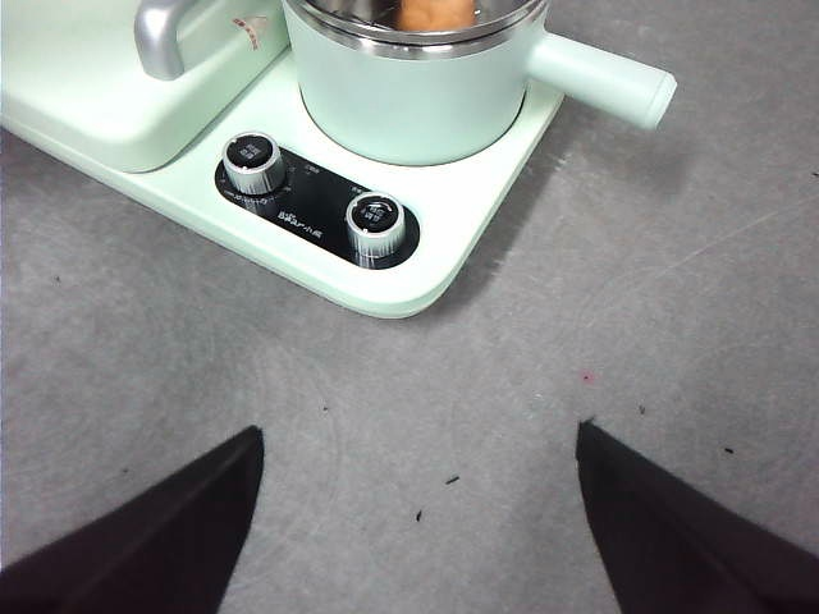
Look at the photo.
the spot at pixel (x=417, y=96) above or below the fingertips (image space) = above
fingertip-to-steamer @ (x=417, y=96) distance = 24.0 cm
